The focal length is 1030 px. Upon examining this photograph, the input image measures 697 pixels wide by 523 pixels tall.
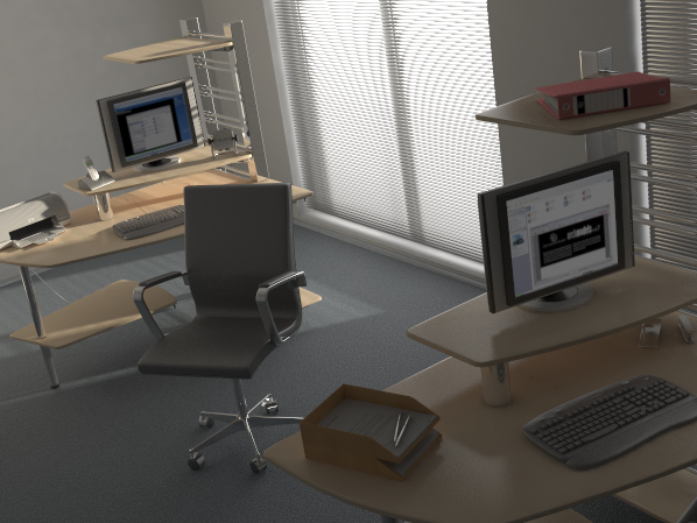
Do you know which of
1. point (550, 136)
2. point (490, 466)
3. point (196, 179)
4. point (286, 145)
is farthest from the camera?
point (286, 145)

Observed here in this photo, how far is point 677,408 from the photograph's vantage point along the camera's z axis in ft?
9.22

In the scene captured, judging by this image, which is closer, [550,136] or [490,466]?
[490,466]

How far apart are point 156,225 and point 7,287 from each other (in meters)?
2.13

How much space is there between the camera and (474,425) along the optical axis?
290cm

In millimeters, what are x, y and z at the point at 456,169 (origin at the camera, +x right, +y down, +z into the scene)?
(576, -493, 5530)

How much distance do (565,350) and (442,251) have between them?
2.76 meters

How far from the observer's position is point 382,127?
19.5ft

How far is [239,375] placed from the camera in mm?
3891

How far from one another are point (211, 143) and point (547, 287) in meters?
2.66

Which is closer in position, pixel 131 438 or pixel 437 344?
pixel 437 344

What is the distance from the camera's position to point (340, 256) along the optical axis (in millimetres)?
6254

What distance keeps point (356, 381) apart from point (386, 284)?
1.09 meters

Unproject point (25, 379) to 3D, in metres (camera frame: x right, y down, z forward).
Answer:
(-1.66, 0.60, 5.28)

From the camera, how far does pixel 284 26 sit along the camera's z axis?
6.39 meters

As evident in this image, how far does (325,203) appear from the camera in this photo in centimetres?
671

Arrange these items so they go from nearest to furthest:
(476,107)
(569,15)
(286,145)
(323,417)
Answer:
(323,417) → (569,15) → (476,107) → (286,145)

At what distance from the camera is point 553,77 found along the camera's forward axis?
4647 mm

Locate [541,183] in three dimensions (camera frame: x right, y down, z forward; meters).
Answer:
(0.56, -0.23, 3.01)

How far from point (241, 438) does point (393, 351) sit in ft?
3.07

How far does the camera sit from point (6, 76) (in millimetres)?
6340

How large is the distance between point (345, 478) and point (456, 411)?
0.42 metres
